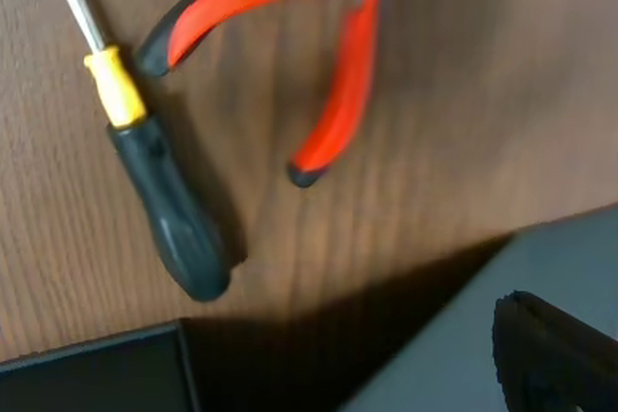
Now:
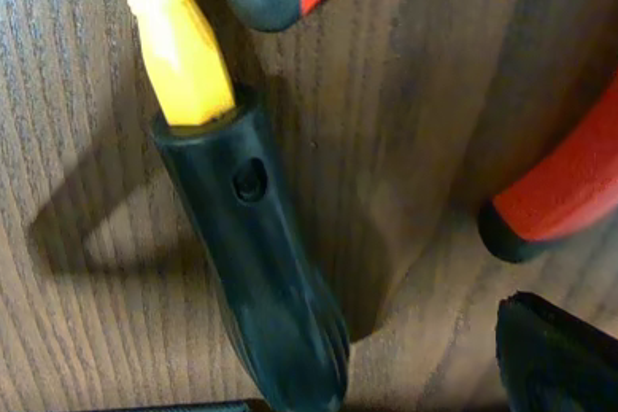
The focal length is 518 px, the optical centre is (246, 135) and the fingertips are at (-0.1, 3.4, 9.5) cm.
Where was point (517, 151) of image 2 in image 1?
[298, 130]
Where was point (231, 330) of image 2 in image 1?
[158, 246]
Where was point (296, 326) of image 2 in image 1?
[190, 228]
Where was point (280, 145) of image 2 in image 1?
[173, 139]
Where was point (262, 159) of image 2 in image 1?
[162, 139]
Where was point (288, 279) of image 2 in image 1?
[183, 205]
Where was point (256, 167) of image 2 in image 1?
[159, 143]
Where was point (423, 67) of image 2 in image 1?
[236, 90]
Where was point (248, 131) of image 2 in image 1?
[153, 124]
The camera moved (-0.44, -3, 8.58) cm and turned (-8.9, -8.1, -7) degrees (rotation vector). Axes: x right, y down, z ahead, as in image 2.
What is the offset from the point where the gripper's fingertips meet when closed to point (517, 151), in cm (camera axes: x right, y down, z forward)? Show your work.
Same point in image 1: (298, 130)
Lens distortion: small
With the camera's turn undone = (298, 130) rotated by (8.9, 8.1, 7) degrees = (380, 59)
Disparity in x = 380 − 517 = -137 px
Pixels from centre = 380 − 246 = 134 px
Depth = (focal length × move right − pixels from centre × move ahead) ÷ disparity = (518 × (-0.44) − 134 × 8.58) ÷ (-137) = (-227.92 − 1149.72) ÷ (-137) = -1377.64 ÷ (-137) = 10.1 cm
Right of the camera = (x − centre x) × depth ÷ focal length = (517 − 246) × 10.1 ÷ 518 = 5.3 cm
Down from the camera = (y − centre y) × depth ÷ focal length = (151 − 135) × 10.1 ÷ 518 = 0.3 cm
Offset = (right, down, depth) − fingertips = (5.3, 0.3, 10.1) − (-0.1, 3.4, 9.5) = (5.4, -3.1, 0.6) cm
Is that point where the fingertips would close? no
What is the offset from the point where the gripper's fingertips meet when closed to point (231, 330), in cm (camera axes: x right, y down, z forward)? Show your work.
Same point in image 1: (158, 246)
Lens distortion: small
With the camera's turn undone = (158, 246) rotated by (8.9, 8.1, 7) degrees = (225, 156)
Disparity in y = 156 − 330 = -174 px
Pixels from centre = 156 − 135 = 21 px
Depth = (focal length × move down − pixels from centre × move ahead) ÷ disparity = (518 × (-3) − 21 × 8.58) ÷ (-174) = (-1554 − 180.18) ÷ (-174) = -1734.18 ÷ (-174) = 10.0 cm
Right of the camera = (x − centre x) × depth ÷ focal length = (231 − 246) × 10.0 ÷ 518 = -0.3 cm
Down from the camera = (y − centre y) × depth ÷ focal length = (330 − 135) × 10.0 ÷ 518 = 3.8 cm
Offset = (right, down, depth) − fingertips = (-0.3, 3.8, 10.0) − (-0.1, 3.4, 9.5) = (-0.2, 0.4, 0.5) cm
Is that point where the fingertips would close? yes
